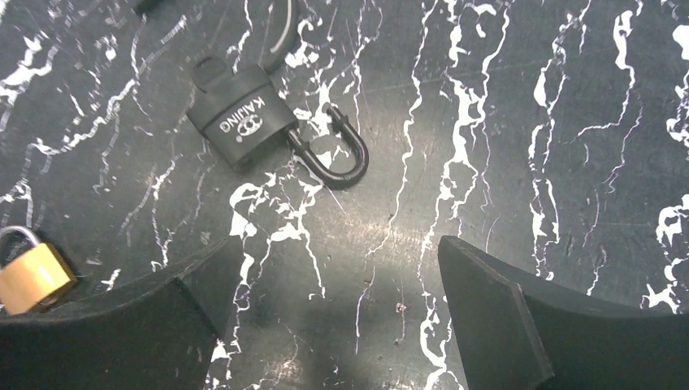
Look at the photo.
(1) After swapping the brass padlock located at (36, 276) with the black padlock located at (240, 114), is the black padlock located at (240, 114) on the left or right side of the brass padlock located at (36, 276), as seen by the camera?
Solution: left
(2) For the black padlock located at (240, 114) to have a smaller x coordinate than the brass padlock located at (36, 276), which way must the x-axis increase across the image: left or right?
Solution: left
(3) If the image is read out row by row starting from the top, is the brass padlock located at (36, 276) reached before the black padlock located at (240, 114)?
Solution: no
